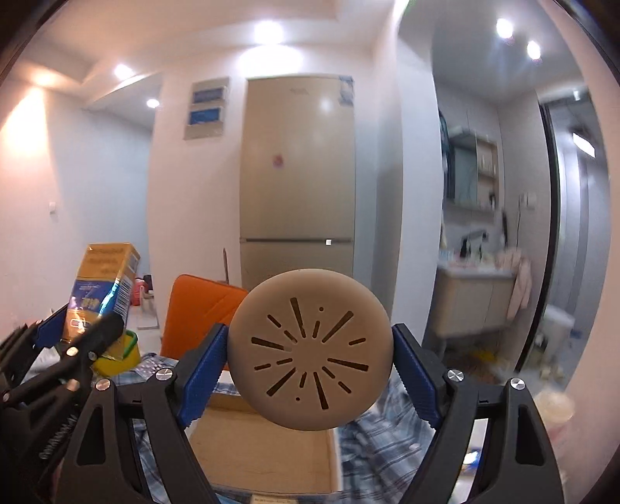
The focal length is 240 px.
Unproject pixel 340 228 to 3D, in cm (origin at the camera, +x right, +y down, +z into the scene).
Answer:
(13.6, -14.5, 104.2)

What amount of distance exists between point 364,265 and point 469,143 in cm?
130.6

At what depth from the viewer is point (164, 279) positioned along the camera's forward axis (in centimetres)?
160.6

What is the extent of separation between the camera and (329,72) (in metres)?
1.318

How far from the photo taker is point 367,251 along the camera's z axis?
1.594m

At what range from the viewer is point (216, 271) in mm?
1590

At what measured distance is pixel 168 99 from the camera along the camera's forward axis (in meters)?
1.314

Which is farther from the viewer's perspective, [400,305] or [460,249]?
[460,249]

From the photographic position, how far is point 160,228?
152.7cm

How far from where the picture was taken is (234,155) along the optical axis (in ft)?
4.706

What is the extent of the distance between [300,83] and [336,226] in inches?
28.38

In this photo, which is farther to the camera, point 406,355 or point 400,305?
point 400,305

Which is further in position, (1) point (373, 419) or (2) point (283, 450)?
(1) point (373, 419)

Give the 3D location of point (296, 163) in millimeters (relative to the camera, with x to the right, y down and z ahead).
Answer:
(-59, -431, 982)

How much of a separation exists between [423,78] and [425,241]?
960 millimetres

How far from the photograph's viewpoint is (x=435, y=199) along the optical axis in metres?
1.089

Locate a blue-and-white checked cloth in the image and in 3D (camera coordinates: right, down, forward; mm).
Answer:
(371,438), at (96, 272, 283)

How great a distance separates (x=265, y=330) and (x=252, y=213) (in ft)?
3.216

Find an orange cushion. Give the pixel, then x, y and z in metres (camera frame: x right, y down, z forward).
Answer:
(197, 310), at (-0.306, 0.134, 0.592)
